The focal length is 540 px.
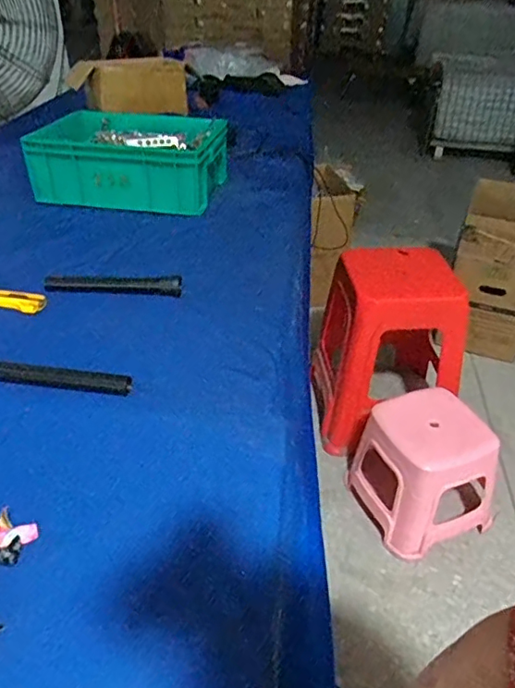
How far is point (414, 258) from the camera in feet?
4.58

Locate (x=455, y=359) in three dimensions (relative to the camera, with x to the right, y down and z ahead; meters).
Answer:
(0.642, 0.049, 1.738)

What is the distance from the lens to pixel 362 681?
108.2 centimetres

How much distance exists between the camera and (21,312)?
0.85 meters

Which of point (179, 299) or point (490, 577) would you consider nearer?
point (179, 299)

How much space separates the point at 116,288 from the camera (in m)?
0.90

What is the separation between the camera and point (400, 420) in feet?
4.25

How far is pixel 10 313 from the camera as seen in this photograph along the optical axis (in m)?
0.85

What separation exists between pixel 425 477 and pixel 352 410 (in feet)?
1.18

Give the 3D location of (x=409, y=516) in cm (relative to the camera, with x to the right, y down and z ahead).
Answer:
(36.7, 41.6, 130.6)

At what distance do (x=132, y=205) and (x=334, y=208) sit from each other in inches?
30.23

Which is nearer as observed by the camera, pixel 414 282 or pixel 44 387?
pixel 44 387

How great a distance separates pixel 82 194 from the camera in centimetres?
123.2

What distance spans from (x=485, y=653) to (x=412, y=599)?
37.56 inches

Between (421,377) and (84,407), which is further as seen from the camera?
(421,377)

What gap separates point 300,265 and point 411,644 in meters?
0.85

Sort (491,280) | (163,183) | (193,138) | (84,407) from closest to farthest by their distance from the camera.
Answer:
(84,407)
(163,183)
(193,138)
(491,280)

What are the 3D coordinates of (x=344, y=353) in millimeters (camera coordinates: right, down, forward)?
(244, 27, 1508)

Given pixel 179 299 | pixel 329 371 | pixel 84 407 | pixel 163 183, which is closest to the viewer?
pixel 84 407

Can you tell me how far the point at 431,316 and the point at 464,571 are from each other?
2.060 ft

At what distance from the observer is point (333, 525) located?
4.443ft

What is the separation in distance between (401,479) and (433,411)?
0.19 m

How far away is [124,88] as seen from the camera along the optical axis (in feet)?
5.14
